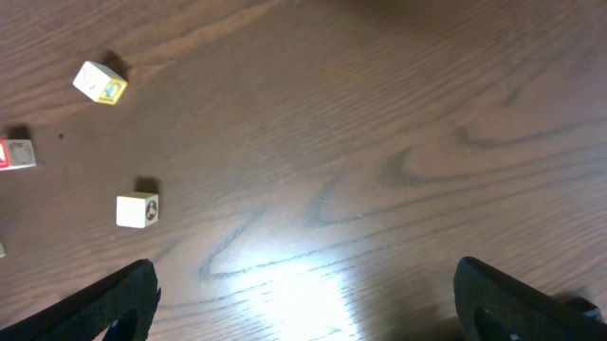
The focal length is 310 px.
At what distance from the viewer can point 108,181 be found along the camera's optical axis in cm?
34.6

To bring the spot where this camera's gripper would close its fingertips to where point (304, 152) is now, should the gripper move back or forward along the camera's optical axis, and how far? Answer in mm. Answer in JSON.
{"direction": "forward", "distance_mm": 227}

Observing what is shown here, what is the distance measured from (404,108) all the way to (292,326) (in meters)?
0.264

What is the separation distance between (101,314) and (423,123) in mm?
302

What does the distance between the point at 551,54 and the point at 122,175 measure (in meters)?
0.458

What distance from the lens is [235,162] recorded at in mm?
330

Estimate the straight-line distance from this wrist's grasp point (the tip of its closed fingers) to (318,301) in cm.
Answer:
26.5

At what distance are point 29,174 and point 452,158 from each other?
0.471m

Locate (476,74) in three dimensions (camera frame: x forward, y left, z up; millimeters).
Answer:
(299, -172, 93)

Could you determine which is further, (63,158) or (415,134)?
(63,158)

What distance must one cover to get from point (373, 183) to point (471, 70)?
146mm

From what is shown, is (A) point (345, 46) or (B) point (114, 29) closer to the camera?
(A) point (345, 46)

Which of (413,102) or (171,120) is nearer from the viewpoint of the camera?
(413,102)

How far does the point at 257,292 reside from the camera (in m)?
0.341

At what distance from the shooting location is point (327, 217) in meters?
0.326

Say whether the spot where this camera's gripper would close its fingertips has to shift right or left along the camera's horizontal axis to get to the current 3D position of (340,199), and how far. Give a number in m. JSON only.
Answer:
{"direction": "right", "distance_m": 0.041}

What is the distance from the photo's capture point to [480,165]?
0.306 metres

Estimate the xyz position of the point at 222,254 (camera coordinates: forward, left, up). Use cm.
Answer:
(34.1, 8.7, -9.5)

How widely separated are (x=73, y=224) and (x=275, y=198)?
24.2cm

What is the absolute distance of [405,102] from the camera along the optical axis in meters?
0.308

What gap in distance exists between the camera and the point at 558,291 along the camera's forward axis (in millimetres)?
310

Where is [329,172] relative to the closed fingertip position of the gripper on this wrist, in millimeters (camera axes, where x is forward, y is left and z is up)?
(227, -30, 31)

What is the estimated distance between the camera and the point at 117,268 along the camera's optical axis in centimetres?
35.5

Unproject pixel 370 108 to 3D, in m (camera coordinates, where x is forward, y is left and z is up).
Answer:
(0.311, -0.071, 0.061)

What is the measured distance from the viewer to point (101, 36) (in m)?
0.332
